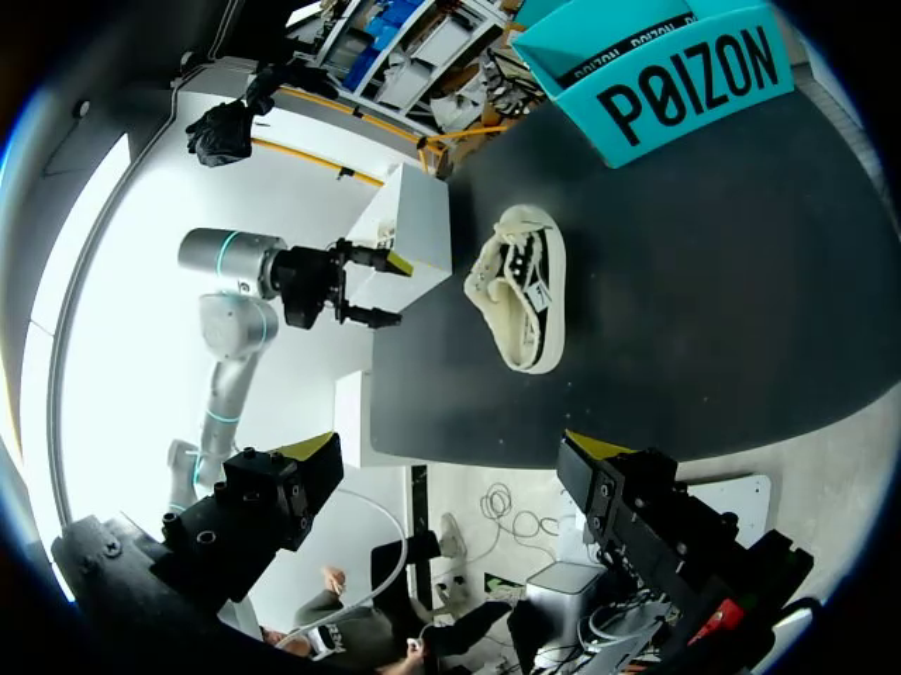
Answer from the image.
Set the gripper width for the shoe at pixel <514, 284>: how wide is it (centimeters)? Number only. 13.5
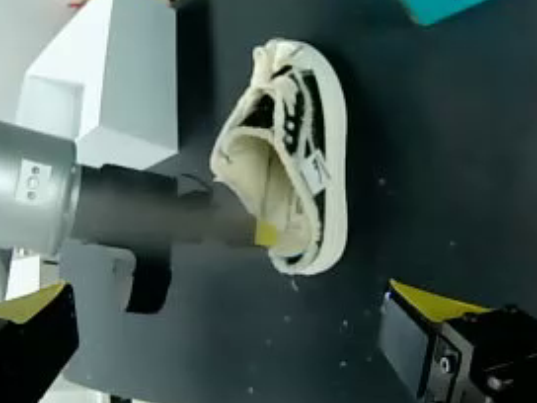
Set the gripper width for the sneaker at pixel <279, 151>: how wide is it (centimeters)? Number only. 13.5
